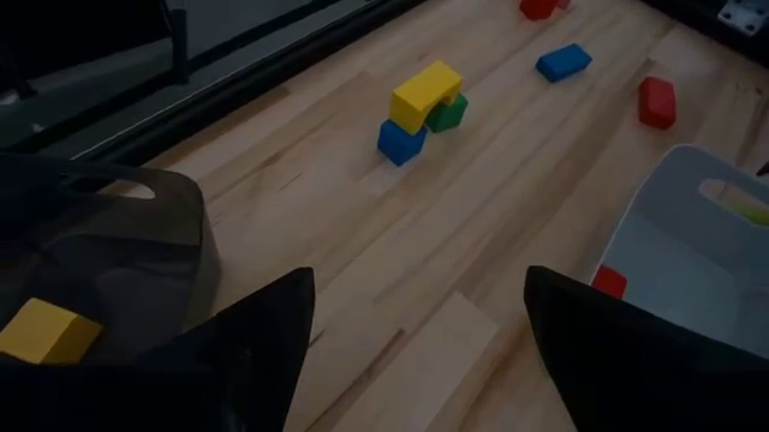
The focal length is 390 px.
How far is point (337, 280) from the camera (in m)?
0.287
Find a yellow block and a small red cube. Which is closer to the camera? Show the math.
Yellow block: at (434, 88), depth: about 31.7 cm
Small red cube: at (655, 90), depth: about 42.5 cm
Comparison: 31.7 < 42.5
Closer to the camera: yellow block
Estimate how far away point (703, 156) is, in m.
0.290
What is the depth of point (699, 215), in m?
0.317
